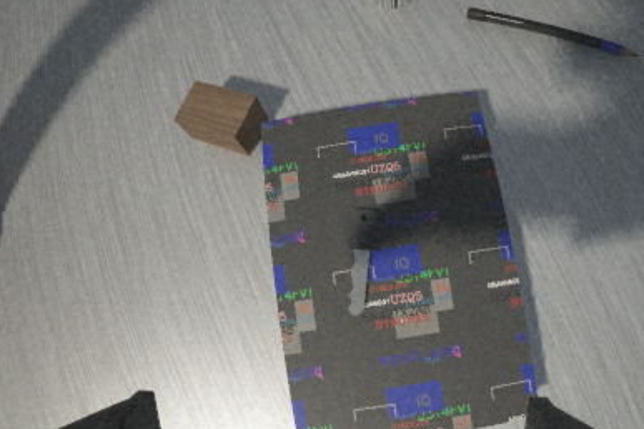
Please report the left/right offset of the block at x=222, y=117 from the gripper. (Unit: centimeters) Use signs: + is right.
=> -8
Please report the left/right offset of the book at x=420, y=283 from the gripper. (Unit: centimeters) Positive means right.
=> +3
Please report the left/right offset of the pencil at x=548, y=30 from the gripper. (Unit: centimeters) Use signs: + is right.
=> +13
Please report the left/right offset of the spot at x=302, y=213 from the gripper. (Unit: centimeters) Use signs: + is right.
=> -3
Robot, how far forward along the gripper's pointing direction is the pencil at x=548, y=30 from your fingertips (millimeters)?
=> 186
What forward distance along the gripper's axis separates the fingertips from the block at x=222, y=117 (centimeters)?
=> 15
